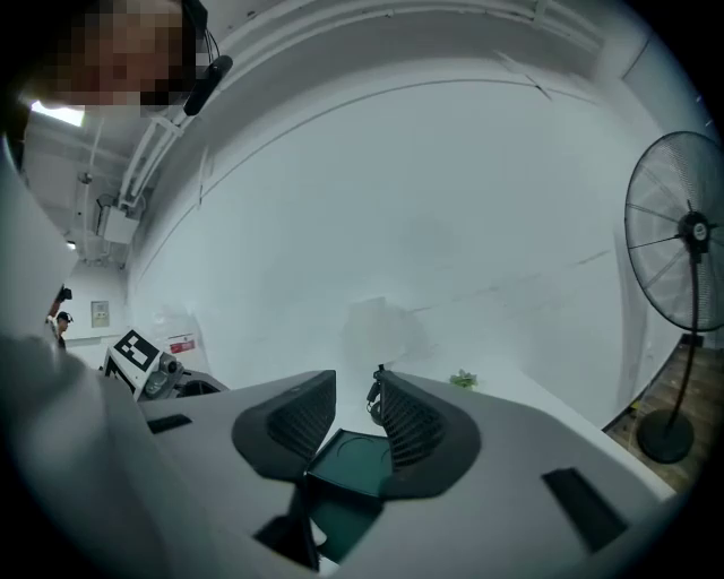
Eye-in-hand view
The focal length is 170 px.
Question: Which of pixel (x=253, y=212) and pixel (x=447, y=279) is at the front, depth-wise?
Answer: pixel (x=447, y=279)

Question: What's the spatial distance between pixel (x=447, y=279) and pixel (x=490, y=223)? (Unit: cm) Leave out the unit.
Answer: 26.7

Question: Tell me by how much pixel (x=217, y=243) is farther from the camera than pixel (x=321, y=161). (Unit: cm) Leave out the unit.
Answer: 16.9

